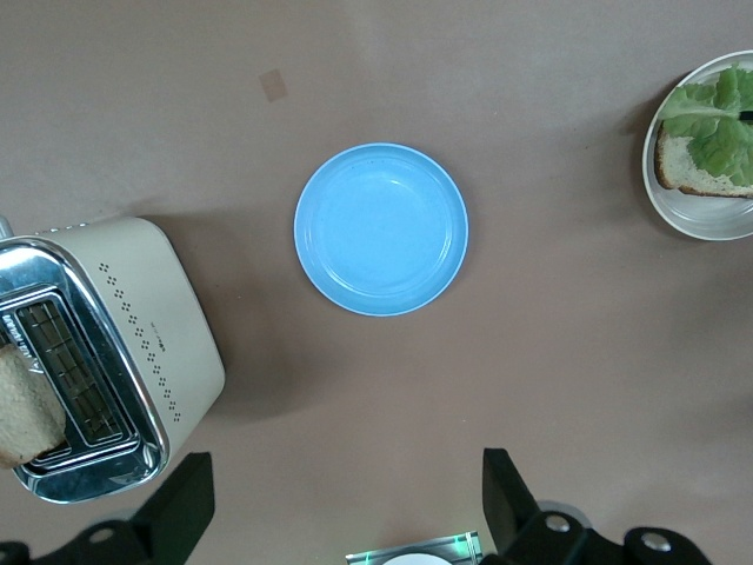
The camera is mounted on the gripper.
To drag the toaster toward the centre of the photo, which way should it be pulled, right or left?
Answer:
right
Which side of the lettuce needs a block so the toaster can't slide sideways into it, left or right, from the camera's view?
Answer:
left
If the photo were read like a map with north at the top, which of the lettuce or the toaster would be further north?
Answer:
the lettuce
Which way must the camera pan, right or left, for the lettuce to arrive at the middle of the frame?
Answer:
right
